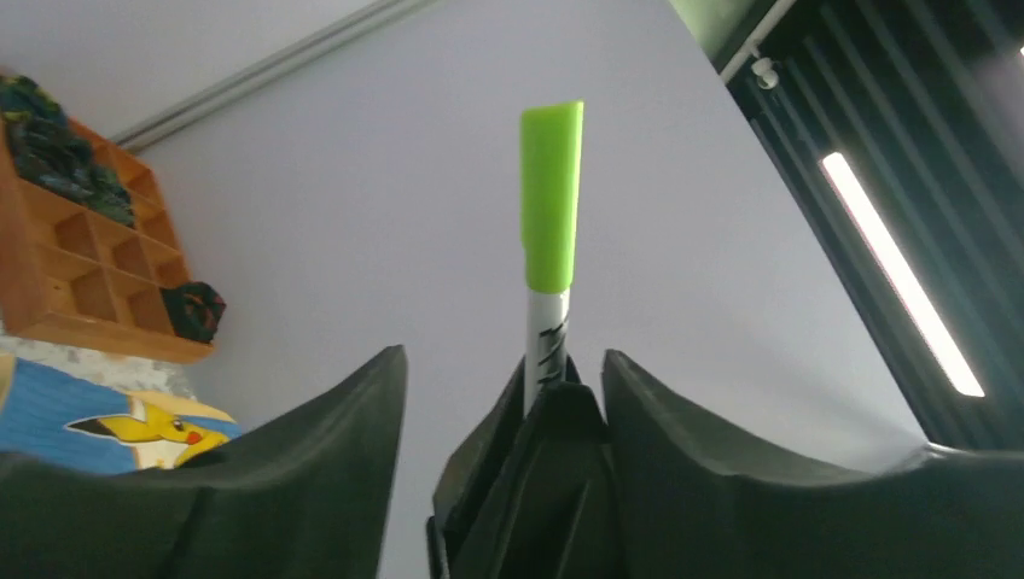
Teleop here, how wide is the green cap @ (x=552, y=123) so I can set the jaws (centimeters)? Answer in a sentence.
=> The green cap @ (x=552, y=123) has a width of 1.1 centimeters.
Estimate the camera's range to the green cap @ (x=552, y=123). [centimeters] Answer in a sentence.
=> Looking through the camera, the green cap @ (x=552, y=123) is about 10.1 centimeters away.
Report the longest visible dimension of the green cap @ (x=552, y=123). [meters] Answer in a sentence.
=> The maximum extent of the green cap @ (x=552, y=123) is roughly 0.041 meters.
